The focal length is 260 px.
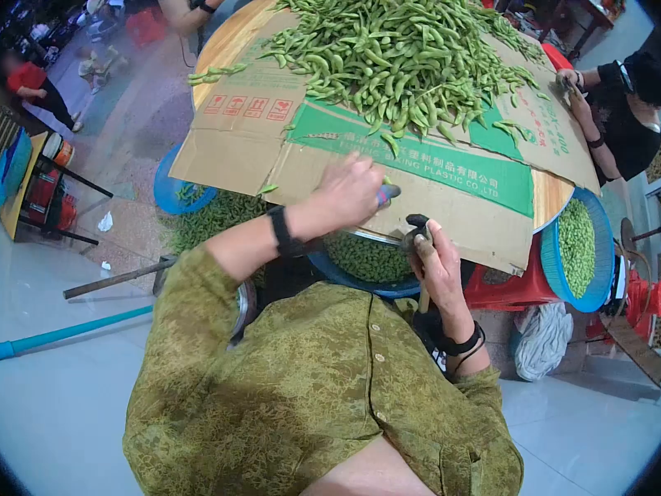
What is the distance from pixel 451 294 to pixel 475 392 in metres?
0.170

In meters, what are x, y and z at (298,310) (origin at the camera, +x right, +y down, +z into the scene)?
(-0.054, 0.105, 0.416)

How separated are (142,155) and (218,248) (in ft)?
5.296

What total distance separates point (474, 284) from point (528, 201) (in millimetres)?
700

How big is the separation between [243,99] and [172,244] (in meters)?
1.001

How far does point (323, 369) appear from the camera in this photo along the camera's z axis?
0.220 meters

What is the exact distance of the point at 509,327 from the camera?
986mm

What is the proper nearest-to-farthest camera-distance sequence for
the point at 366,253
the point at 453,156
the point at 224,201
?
the point at 453,156 < the point at 366,253 < the point at 224,201

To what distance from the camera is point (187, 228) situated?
3.808 feet

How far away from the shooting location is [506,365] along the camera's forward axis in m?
0.923

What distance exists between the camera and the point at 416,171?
0.399 meters

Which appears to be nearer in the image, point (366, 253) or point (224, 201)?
point (366, 253)

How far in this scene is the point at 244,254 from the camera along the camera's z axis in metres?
0.298

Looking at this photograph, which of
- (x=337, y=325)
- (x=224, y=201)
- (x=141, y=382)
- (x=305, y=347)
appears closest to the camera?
(x=141, y=382)

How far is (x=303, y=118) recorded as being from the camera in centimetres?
42.0

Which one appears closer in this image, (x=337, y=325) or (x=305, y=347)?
(x=305, y=347)

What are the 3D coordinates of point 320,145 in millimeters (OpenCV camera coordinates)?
(-17, -176, 411)

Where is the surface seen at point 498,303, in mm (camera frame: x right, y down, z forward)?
(760, 257, 951)

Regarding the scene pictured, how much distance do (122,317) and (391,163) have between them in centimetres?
75.0

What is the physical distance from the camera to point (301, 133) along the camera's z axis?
16.33 inches

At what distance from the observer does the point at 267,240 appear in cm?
30.1

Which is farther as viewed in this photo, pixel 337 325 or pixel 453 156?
pixel 453 156

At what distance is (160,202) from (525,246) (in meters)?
1.594
